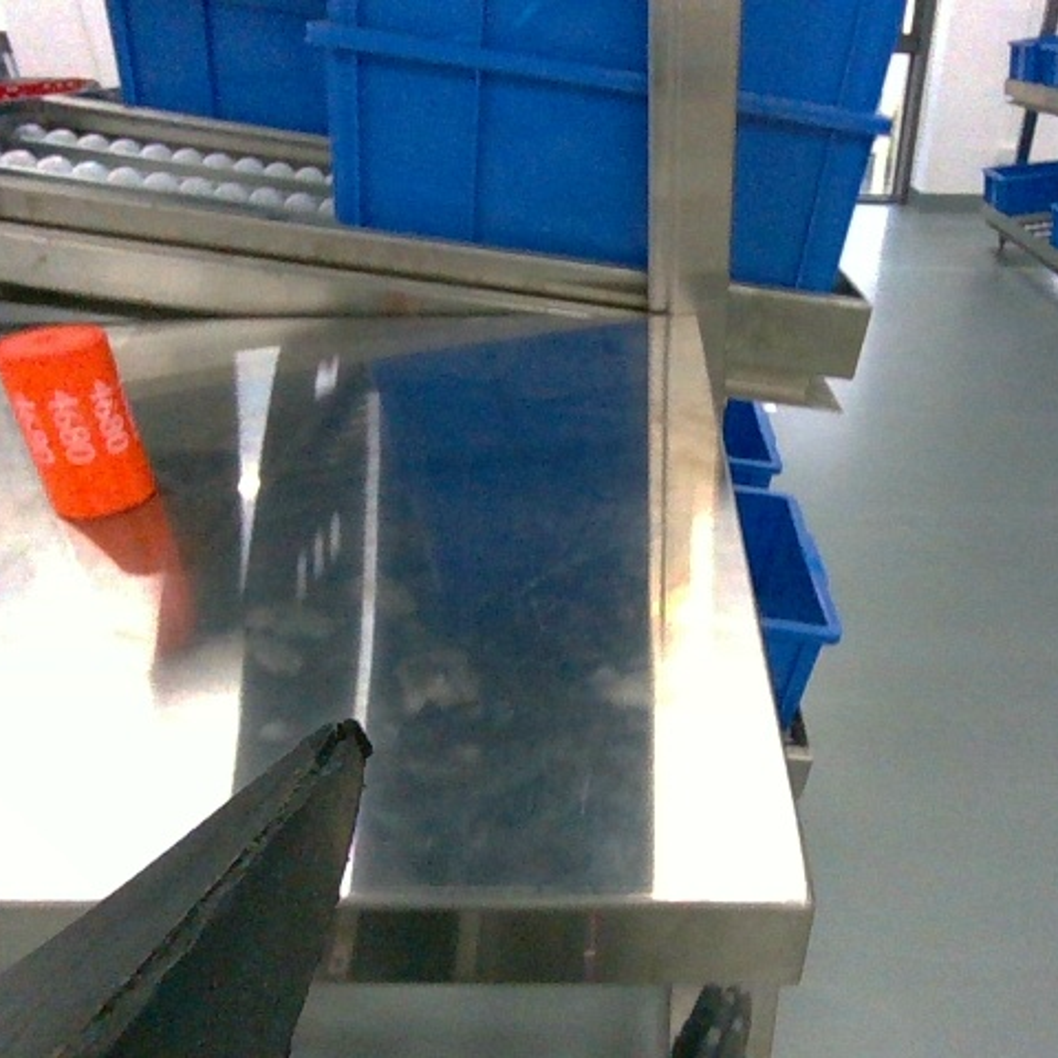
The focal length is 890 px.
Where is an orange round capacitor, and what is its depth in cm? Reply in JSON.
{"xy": [58, 373], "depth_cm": 40.0}
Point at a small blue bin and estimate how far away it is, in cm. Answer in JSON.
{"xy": [799, 574], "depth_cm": 119.3}
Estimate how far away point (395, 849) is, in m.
0.26
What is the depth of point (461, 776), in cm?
28.5
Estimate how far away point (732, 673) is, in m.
0.33
